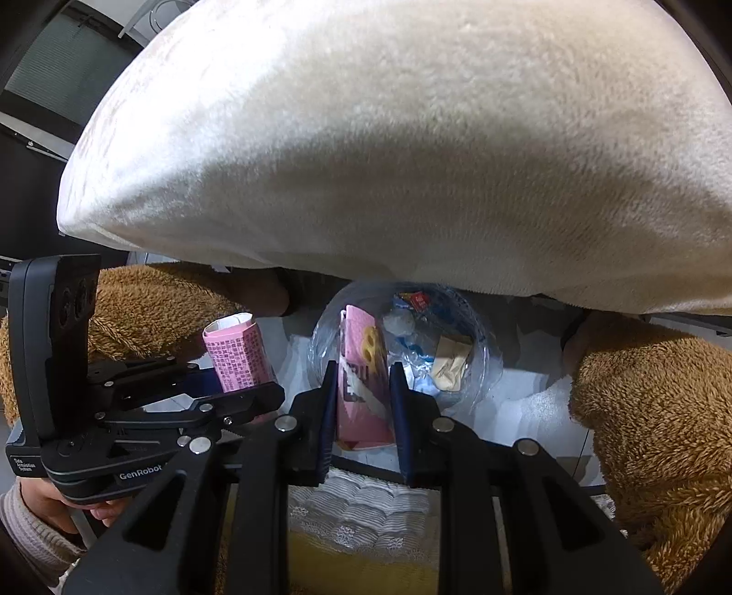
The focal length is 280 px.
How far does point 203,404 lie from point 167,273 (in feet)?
0.906

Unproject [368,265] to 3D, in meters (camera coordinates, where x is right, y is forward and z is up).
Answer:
(0.005, 0.197, 0.027)

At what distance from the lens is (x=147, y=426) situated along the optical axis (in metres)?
0.090

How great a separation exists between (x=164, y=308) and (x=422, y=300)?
0.389m

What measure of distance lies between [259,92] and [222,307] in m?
0.343

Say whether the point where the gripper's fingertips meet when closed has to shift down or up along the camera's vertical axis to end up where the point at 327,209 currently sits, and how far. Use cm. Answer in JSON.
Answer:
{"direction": "up", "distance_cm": 7.9}

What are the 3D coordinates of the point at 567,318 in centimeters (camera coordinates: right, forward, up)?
(35.8, 39.3, -2.5)

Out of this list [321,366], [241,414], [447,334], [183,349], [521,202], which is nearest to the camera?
[521,202]

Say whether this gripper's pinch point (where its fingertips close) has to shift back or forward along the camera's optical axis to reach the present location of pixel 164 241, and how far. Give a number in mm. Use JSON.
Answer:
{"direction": "forward", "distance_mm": 83}

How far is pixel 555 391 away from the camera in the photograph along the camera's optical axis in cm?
39.4

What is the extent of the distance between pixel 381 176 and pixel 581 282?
0.131 meters

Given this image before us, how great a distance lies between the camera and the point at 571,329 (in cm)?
37.8

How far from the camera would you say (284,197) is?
117 millimetres

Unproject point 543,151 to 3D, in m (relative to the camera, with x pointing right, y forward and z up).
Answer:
(0.053, 0.060, 0.045)

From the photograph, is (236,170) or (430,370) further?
(430,370)

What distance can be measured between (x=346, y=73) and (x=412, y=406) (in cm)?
11.0

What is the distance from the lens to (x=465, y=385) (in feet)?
1.278

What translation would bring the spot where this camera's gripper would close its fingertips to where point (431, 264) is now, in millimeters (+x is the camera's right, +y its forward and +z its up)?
(41, 37, 61)

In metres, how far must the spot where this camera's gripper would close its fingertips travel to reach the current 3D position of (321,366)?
0.282

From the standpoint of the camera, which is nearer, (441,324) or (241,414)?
(241,414)

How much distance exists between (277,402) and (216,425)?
4.2 centimetres

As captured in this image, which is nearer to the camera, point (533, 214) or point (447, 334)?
point (533, 214)

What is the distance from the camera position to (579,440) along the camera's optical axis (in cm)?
35.8

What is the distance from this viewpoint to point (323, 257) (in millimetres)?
197

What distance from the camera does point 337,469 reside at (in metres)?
0.413

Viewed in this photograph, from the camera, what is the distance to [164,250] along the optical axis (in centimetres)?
24.1

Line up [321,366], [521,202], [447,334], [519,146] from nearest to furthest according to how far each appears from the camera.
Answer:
[519,146] → [521,202] → [321,366] → [447,334]
